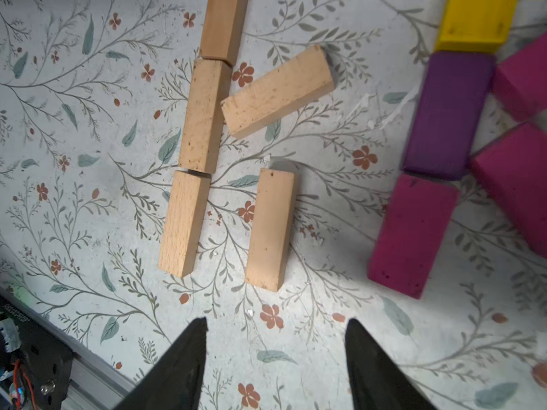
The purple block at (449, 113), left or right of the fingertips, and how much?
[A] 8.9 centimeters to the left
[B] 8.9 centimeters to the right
[B] 8.9 centimeters to the right
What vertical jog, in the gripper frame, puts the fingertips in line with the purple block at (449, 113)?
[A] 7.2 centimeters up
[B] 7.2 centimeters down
[A] 7.2 centimeters up
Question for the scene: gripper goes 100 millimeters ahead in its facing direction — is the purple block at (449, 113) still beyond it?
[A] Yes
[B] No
[B] No
